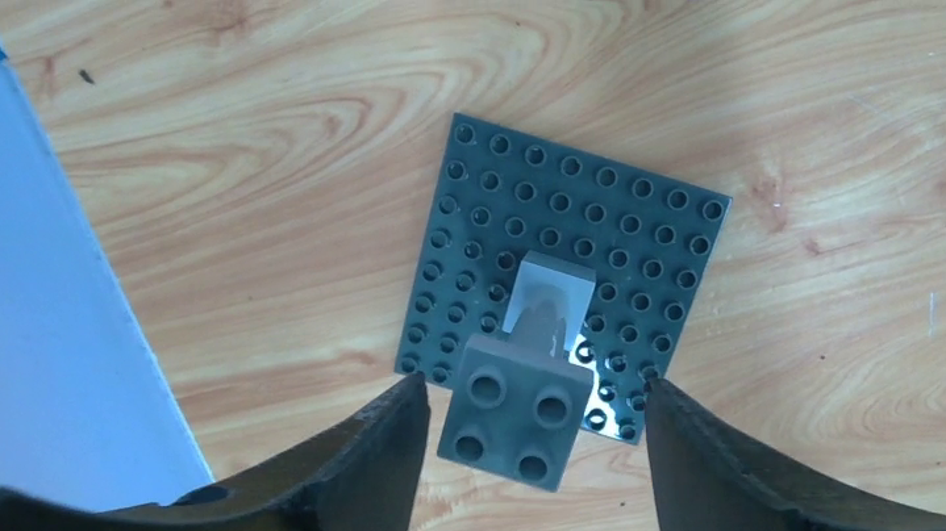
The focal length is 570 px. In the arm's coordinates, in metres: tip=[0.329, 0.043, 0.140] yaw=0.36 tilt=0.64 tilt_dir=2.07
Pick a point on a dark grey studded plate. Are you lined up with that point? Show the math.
Dark grey studded plate: at (533, 195)
Going straight down, the gripper lands at: (536, 386)
Error right in the image ≈ -0.014 m
Error up in the image ≈ 0.044 m
Image right, in the arm's axes = (cos(yaw), sin(yaw)) = (cos(0.36), sin(0.36)) = (0.936, 0.352)
Image up, in the arm's axes = (-sin(yaw), cos(yaw)) = (-0.352, 0.936)
Move = error right × image right + error up × image up = -0.014 × (0.936, 0.352) + 0.044 × (-0.352, 0.936) = (-0.029, 0.036) m
Target = tip + move = (0.329, 0.043) + (-0.029, 0.036) = (0.300, 0.079) m
Distance to move = √((-0.029)² + 0.036²) = 0.046 m
Lined up (within 0.02 m)? 0.046 ≥ 0.02, so no
